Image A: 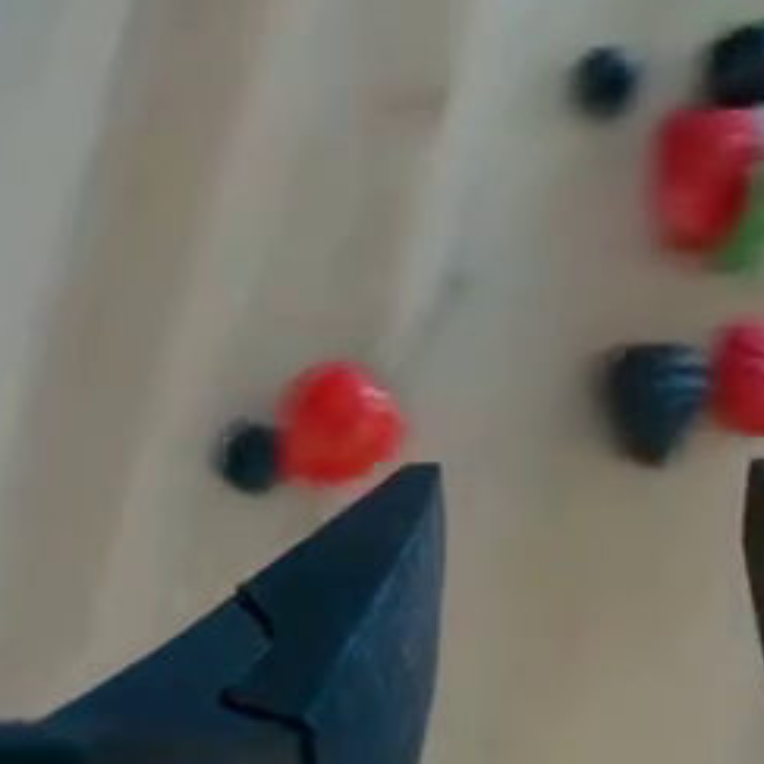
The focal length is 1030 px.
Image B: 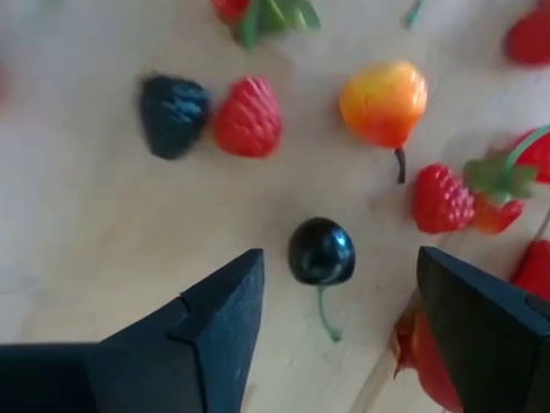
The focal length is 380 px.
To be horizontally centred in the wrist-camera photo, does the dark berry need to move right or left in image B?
right
